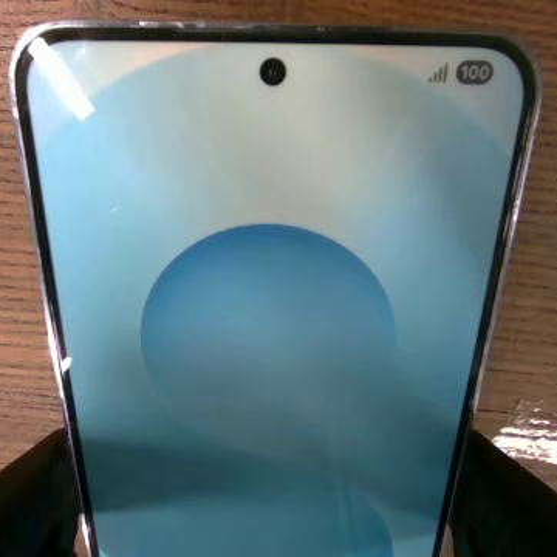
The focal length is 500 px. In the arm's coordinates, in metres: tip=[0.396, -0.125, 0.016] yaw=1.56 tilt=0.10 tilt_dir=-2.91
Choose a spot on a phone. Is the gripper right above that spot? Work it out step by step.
Phone: pixel (276, 167)
Where the gripper would land: (266, 457)
Gap right in the image ~ 0.001 m
Gap up in the image ~ 0.055 m
Image right, in the arm's axes = (cos(yaw), sin(yaw)) = (cos(1.56), sin(1.56)) = (0.011, 1.000)
Image up, in the arm's axes = (-sin(yaw), cos(yaw)) = (-1.000, 0.011)
Move = gap right * image right + gap up * image up = 0.001 * (0.011, 1.000) + 0.055 * (-1.000, 0.011) = (-0.055, 0.002) m
New position = tip + move = (0.396, -0.125) + (-0.055, 0.002) = (0.341, -0.123) m
Distance to move = sqrt((-0.055)**2 + 0.002**2) = 0.055 m
Lined up (within 0.02 m)? 0.055 >= 0.02, so no
